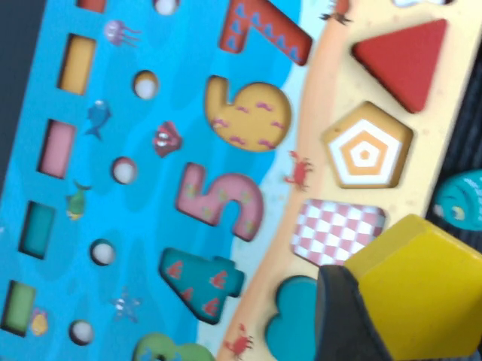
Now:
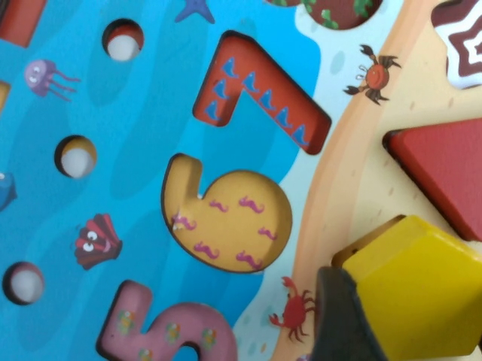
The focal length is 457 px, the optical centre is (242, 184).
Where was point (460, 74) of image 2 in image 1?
out of view
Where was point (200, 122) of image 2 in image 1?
[224, 51]
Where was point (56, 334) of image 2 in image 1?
[148, 200]
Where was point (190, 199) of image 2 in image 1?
[224, 106]
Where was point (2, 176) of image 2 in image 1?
[100, 102]
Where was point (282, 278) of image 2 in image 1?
[289, 152]
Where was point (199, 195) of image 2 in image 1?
[229, 103]
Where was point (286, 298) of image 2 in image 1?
[292, 164]
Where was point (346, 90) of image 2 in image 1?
[321, 17]
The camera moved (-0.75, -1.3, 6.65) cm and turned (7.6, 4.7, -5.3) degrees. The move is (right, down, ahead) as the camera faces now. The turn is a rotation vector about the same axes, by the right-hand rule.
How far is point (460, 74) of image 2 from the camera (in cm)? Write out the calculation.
Same point in image 1: out of view, so can't triangulate
Depth ≈ 12.9 cm
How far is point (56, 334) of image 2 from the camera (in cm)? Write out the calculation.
Same point in image 1: (148, 200)
Lens distortion: small
With the camera's turn undone = (148, 200) rotated by (-7.6, -4.7, 5.3) degrees = (103, 251)
Shift in y = 251 - 334 = -83 px
Pixels from centre = 251 - 184 = 67 px
Depth = (focal length · move down - pixels from centre · move ahead) / shift = (457 · (-1.3) - 67 · 6.65) / (-83) = (-594.1 - 445.55) / (-83) = -1039.65 / (-83) = 12.5 cm
